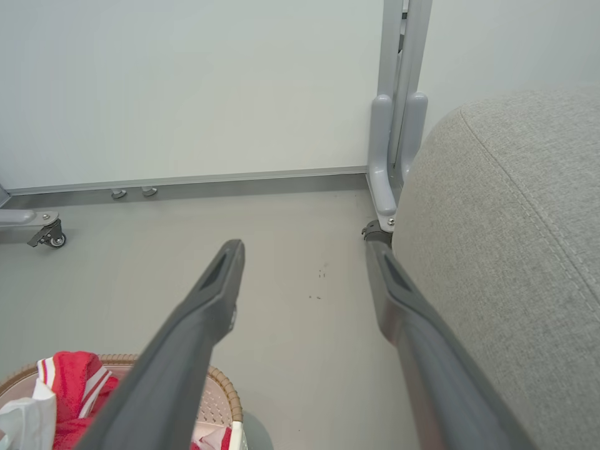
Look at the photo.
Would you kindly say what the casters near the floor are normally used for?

They are normally used to let the thing they are attached to roll across the floor.

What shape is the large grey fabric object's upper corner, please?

Rounded

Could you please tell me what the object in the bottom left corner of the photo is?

A basket holding fabric items

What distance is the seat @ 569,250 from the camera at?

17.8 cm.

